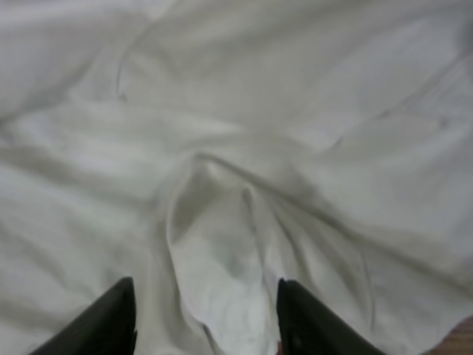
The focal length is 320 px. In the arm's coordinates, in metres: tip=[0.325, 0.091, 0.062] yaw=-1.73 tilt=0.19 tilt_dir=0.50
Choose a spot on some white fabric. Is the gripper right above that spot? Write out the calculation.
White fabric: at (207, 147)
Going straight down, the gripper lands at: (231, 206)
Error right in the picture ≈ -0.012 m
Error up in the picture ≈ 0.030 m
Picture right, in the arm's axes = (cos(yaw), sin(yaw)) = (cos(-1.73), sin(-1.73)) = (-0.159, -0.987)
Picture up, in the arm's axes = (-sin(yaw), cos(yaw)) = (0.987, -0.159)
Move = error right × picture right + error up × picture up = -0.012 × (-0.159, -0.987) + 0.030 × (0.987, -0.159) = (0.032, 0.007) m
New position = tip + move = (0.325, 0.091) + (0.032, 0.007) = (0.357, 0.098) m
Distance to move = √(0.032² + 0.007²) = 0.033 m
Lined up (within 0.02 m)? 0.033 ≥ 0.02, so no
